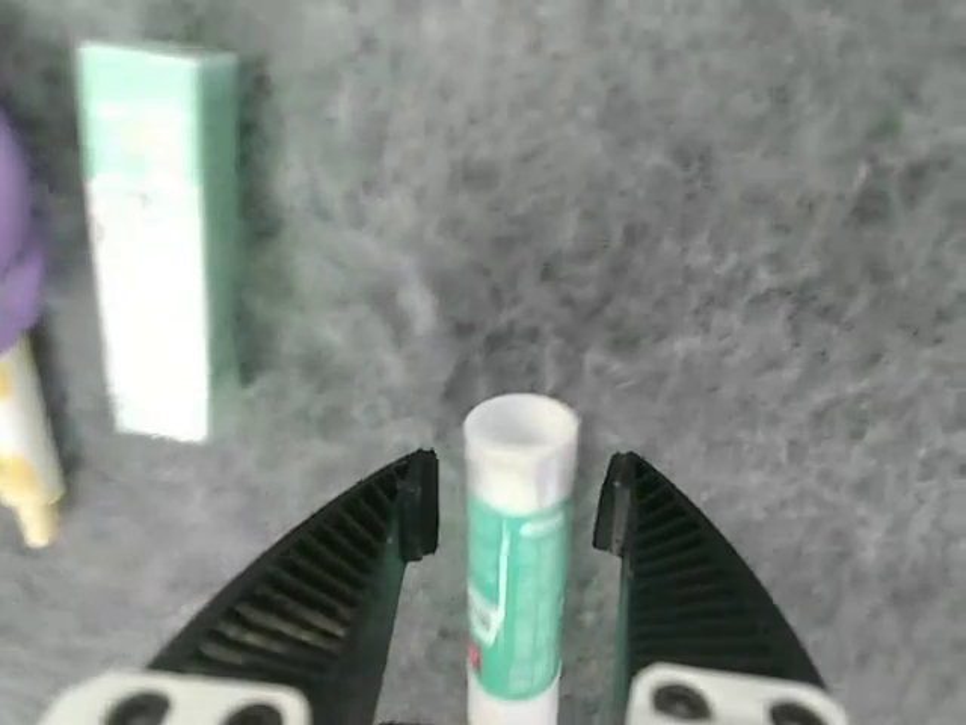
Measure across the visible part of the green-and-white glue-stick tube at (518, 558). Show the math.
True span ≈ 1.9 cm
Endpoints: (468, 558), (566, 558)
Span in the image = 566 - 468 = 98 px
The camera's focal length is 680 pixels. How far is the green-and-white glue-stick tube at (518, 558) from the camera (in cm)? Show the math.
Distance from the camera = focal length × true span / span in the image = 680 × 1.9 / 98 = 13.2 cm
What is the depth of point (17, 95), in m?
0.11
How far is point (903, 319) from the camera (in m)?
0.12
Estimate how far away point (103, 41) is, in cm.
10.7
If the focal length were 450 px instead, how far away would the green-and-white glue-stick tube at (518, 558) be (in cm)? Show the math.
Distance from the camera = focal length × true span / span in the image = 450 × 1.9 / 98 = 8.7 cm
